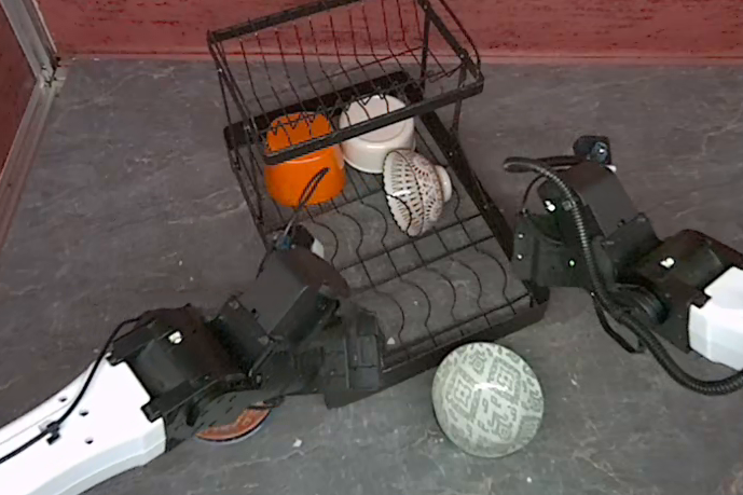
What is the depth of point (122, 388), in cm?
50.2
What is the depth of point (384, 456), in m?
0.854
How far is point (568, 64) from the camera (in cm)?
124.5
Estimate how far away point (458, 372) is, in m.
0.862
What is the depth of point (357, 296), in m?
0.960
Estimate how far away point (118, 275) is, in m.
0.995
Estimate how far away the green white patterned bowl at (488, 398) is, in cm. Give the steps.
True size ≈ 12.2 cm
Endpoints: (445, 356), (530, 440)
Size in the image = √((530 − 445)² + (440 − 356)²) = 120 px
Focal length ≈ 780 px
Depth = focal length × true size / size in the image = 780 × 12.2 / 120 = 79.3 cm
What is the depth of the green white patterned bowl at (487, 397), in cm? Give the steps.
True size ≈ 11.8 cm
Endpoints: (448, 436), (526, 358)
Size in the image = √((526 − 448)² + (436 − 358)²) = 110 px
Depth = focal length × true size / size in the image = 780 × 11.8 / 110 = 83.7 cm
